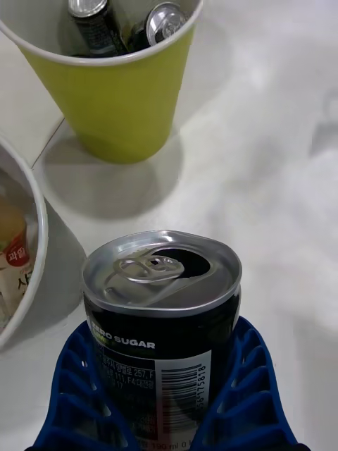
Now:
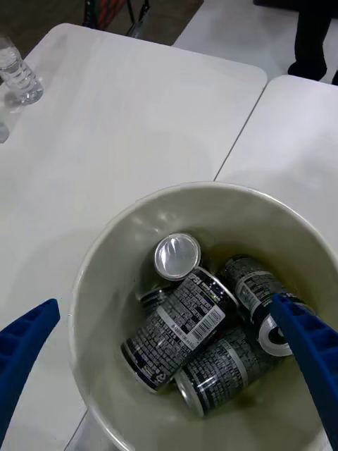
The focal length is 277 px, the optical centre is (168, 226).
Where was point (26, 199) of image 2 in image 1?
out of view
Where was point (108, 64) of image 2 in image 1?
out of view
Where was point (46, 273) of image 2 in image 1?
out of view
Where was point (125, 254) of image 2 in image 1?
out of view
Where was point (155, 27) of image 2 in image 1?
out of view
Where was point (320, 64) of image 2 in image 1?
out of view
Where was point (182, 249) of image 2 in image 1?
out of view
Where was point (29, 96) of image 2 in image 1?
out of view
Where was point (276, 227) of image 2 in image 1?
out of view
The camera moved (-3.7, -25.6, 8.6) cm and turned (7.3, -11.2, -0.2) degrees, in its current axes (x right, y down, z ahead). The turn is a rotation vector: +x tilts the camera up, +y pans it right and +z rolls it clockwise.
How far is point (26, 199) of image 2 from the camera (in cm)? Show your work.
Match in image 1: out of view, so can't triangulate
Estimated depth ≈ 54.4 cm
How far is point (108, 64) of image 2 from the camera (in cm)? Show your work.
Match in image 1: out of view, so can't triangulate
Estimated depth ≈ 66.2 cm
